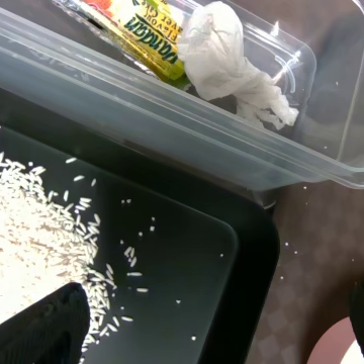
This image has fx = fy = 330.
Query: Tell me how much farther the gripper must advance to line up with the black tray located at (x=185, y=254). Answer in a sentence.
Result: The fingertips would draw even with the black tray located at (x=185, y=254) after a forward move of 3.9 inches.
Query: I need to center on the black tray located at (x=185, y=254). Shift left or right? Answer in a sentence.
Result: For alignment with the black tray located at (x=185, y=254), the direction of travel is left.
